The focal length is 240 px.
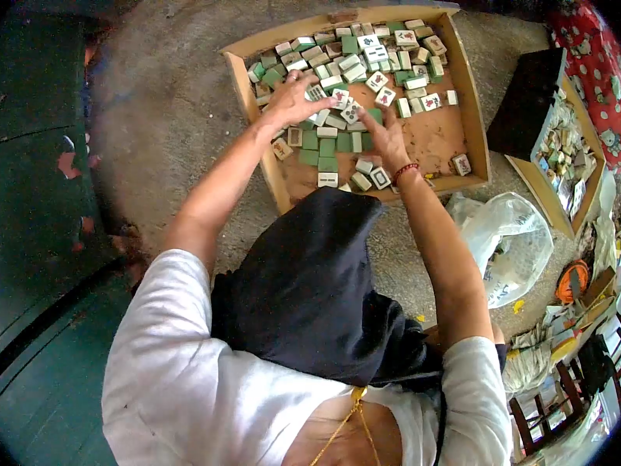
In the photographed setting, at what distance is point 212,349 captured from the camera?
0.502 feet

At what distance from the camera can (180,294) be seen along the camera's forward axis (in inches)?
7.00

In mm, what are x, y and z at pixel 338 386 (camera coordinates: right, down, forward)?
(26, 134, 176)

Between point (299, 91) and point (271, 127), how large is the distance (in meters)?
0.082

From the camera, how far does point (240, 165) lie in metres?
0.306

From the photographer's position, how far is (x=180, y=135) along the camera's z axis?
517 millimetres

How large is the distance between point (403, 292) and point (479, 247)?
27.2cm

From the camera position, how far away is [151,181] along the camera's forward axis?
58.0cm

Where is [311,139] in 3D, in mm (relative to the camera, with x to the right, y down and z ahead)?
(4, -183, 448)

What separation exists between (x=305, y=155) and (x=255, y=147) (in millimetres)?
155

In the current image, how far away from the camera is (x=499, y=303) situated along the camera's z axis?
377 mm

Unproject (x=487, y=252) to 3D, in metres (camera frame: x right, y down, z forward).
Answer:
(0.296, 0.034, 0.318)

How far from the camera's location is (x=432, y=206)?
0.978 feet

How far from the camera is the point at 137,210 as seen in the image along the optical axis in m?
0.631

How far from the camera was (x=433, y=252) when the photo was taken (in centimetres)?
28.4
